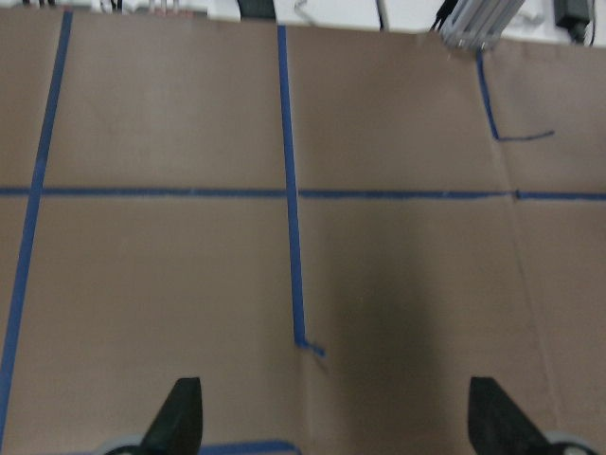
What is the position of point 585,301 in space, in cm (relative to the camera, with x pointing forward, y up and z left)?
(44.7, -7.4, -28.6)

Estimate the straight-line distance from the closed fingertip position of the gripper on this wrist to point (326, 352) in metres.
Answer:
0.239

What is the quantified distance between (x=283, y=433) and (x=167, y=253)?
18.6 cm

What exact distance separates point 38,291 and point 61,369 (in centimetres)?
6.9

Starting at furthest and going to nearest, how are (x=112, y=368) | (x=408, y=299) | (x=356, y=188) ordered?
1. (x=356, y=188)
2. (x=408, y=299)
3. (x=112, y=368)

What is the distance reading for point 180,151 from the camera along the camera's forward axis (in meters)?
0.430

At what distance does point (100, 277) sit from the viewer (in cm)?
38.4

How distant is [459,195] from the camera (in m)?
0.462

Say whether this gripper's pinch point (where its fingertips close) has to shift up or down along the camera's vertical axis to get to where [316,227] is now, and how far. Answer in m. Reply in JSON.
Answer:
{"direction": "up", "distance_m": 0.059}

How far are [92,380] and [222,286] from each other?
0.128 meters

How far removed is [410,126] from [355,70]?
88 mm

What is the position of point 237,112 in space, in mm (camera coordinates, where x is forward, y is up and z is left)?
(451, 120, 70)

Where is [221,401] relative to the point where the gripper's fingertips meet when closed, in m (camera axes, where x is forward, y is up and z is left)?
(0.209, -0.087, 0.083)

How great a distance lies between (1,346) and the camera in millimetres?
356

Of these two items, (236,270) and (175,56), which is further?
(175,56)

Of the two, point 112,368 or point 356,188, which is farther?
point 356,188

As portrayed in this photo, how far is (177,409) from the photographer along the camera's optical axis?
12.2 centimetres

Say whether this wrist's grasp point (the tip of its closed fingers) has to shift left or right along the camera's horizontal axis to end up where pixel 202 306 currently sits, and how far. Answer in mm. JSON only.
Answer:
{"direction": "left", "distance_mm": 104}

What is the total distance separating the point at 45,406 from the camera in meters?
0.349

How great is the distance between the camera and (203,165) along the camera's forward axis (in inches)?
16.89

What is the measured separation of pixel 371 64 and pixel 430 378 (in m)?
0.337

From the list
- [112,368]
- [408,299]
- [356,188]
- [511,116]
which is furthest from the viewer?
[511,116]

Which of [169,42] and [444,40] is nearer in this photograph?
[169,42]

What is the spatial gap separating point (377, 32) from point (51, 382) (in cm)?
48.2

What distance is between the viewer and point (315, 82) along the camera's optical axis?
0.477 metres

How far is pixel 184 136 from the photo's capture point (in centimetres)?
43.5

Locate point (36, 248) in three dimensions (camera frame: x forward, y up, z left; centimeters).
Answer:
(38.3, -1.7, 23.5)
